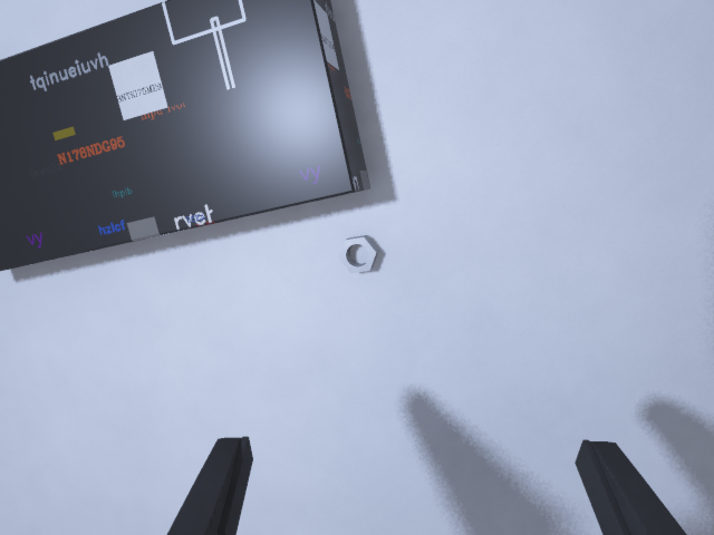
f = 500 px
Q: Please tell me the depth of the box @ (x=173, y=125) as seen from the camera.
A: 6.7 inches
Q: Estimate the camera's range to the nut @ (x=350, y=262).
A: 7.5 inches
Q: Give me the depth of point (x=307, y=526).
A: 8.8 inches
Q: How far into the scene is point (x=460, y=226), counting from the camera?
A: 7.2 inches
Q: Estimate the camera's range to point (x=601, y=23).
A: 6.4 inches
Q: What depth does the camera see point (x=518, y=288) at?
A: 7.2 inches
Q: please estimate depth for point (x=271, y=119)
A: 6.4 inches
